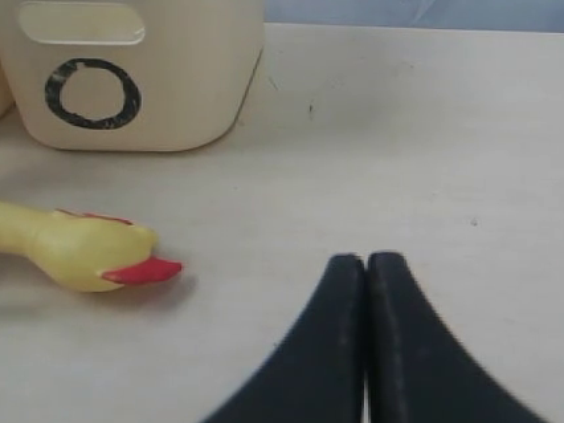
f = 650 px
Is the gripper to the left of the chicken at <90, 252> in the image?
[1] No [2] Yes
1

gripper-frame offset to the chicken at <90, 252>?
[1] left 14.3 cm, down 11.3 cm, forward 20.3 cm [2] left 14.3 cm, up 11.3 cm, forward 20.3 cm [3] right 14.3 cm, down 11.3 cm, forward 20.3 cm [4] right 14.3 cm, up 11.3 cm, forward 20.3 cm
1

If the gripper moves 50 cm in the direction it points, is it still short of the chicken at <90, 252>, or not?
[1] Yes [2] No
2

